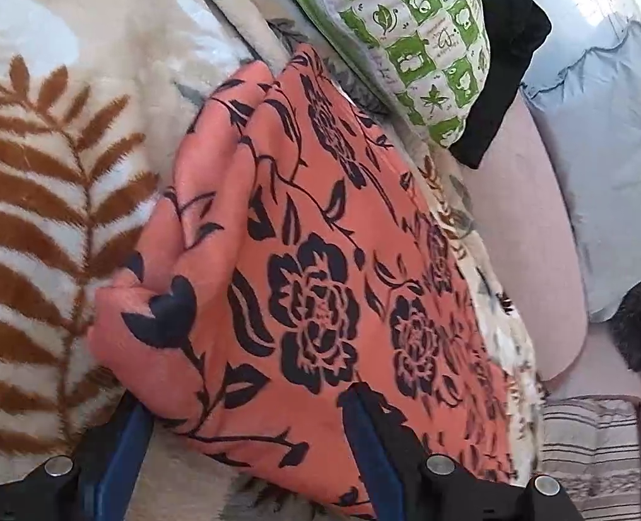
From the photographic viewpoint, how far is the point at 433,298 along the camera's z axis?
30.8cm

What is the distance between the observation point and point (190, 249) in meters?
0.110

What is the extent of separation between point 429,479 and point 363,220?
0.537 ft

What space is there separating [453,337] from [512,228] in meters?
0.326

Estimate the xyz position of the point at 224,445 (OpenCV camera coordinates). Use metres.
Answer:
(-0.029, 0.059, 0.109)

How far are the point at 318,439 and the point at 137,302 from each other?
8.8 centimetres

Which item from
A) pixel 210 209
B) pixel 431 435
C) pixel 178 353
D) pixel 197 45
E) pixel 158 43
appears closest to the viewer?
pixel 178 353

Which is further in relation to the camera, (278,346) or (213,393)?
(278,346)

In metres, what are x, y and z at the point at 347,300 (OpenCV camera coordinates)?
(0.014, 0.020, 0.191)

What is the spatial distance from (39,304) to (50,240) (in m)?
0.023

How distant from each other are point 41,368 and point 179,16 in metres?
0.215

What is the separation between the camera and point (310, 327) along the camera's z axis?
162 mm

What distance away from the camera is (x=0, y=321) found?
0.082 m

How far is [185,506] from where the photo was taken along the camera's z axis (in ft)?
0.365

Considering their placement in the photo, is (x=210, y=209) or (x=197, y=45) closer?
(x=210, y=209)

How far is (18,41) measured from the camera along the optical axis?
10.9 cm

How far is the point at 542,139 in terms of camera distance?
23.76 inches

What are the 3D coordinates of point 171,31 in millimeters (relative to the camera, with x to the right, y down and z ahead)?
(-80, -139, 188)

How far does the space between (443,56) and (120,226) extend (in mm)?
321

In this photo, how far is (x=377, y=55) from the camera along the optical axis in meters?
0.315

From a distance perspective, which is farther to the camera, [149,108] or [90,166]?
[149,108]

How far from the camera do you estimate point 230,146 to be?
5.82 inches

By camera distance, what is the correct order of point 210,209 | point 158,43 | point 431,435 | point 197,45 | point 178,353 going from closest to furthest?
point 178,353
point 210,209
point 158,43
point 197,45
point 431,435
